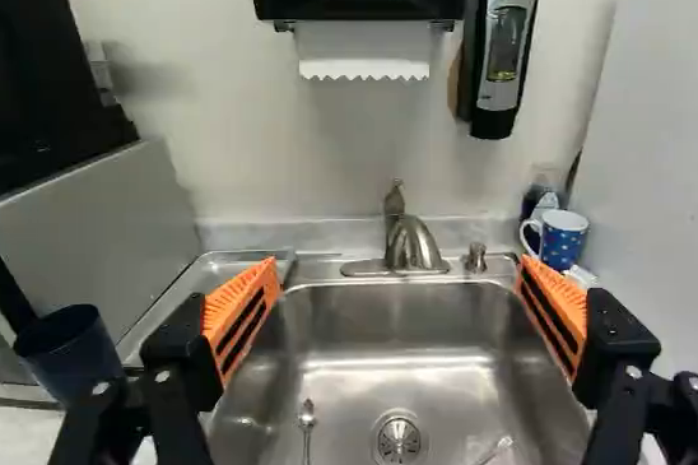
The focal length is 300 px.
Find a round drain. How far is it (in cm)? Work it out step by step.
Position in the image: (399, 443)
Edge pixels: (374, 455), (420, 431)
Span in the image = √((420 - 374)² + (455 - 431)²) = 52 px
Real span ≈ 9.4 cm
Distance = focal length · real span / span in the image = 300 · 9.4 / 52 = 54.2 cm
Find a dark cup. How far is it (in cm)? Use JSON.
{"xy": [68, 347], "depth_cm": 34.0}
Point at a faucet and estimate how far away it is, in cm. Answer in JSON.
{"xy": [410, 251], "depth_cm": 47.9}
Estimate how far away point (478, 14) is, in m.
0.515
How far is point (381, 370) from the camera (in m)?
0.674
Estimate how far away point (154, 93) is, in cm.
62.2
